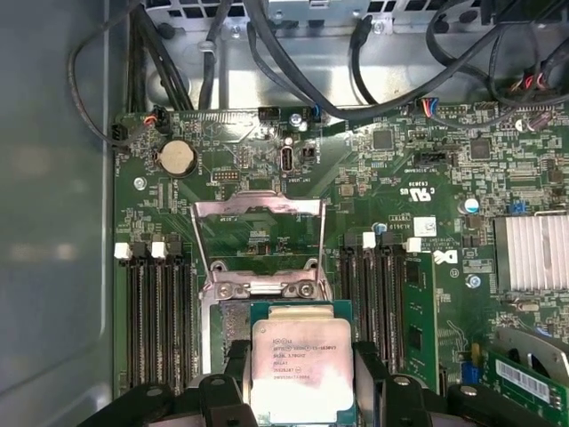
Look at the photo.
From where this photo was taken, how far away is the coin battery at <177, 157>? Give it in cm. about 20.6 cm
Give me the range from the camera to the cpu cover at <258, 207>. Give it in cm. about 21.0 cm
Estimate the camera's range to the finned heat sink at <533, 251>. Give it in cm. about 19.6 cm
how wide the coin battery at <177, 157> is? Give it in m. about 0.023 m
